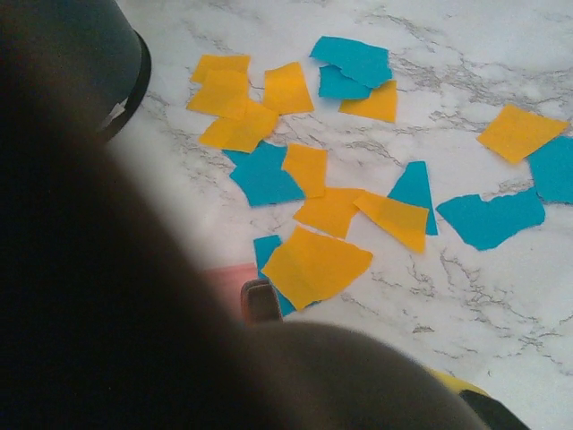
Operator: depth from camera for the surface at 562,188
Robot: Estimated at 0.278 meters.
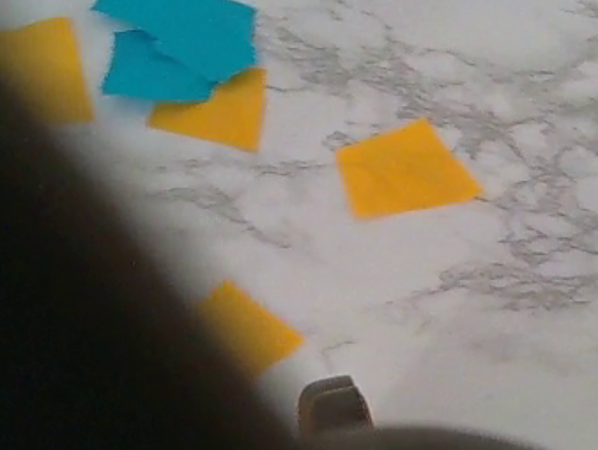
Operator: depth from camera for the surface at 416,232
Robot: Estimated at 0.313 meters.
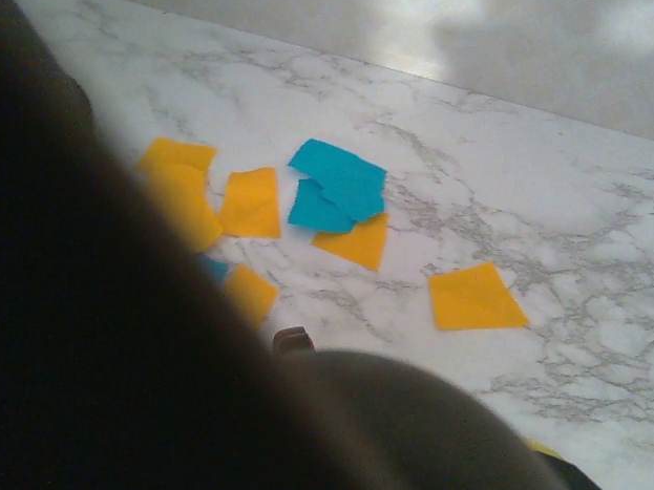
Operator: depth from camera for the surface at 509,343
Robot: Estimated at 0.275 meters.
